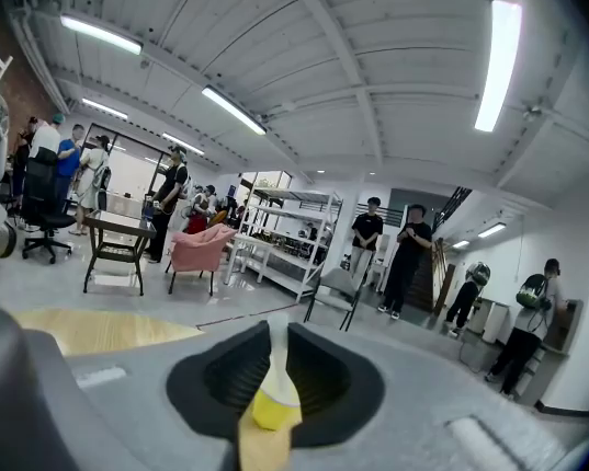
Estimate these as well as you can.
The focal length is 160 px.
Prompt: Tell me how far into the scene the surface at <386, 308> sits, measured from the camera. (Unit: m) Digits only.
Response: 2.502

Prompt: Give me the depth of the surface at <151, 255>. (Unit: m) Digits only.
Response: 2.116

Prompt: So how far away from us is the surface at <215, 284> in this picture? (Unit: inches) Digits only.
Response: 87.1

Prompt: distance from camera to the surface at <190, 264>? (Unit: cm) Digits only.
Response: 163.7

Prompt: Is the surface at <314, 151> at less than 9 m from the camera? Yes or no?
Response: Yes

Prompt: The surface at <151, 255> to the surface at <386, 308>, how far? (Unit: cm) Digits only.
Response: 396.2

